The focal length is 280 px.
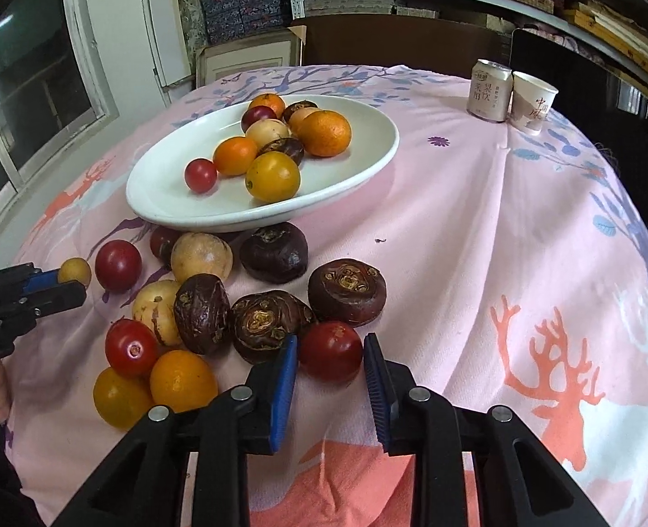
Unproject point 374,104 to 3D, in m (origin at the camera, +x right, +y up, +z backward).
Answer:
(0.072, 0.231, -0.353)

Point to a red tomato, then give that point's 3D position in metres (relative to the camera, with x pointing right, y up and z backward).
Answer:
(331, 350), at (0.003, -0.037, -0.117)

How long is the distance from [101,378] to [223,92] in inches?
23.31

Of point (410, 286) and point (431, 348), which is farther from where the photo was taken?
point (410, 286)

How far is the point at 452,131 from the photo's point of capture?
0.288 metres

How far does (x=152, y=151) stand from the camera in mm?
244

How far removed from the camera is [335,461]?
9.4cm

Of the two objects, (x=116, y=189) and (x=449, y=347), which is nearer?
(x=449, y=347)

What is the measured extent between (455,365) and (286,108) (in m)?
0.312

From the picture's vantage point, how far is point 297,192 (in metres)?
0.210

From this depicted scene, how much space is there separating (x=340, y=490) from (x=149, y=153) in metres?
0.326

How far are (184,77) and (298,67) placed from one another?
1.104m

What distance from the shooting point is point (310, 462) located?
3.75 inches

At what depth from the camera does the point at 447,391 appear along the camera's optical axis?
0.373ft

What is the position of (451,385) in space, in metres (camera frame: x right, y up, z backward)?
(0.061, -0.059, -0.115)

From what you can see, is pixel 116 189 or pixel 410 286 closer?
pixel 410 286

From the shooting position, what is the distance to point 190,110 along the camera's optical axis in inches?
17.25

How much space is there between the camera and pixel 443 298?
143mm
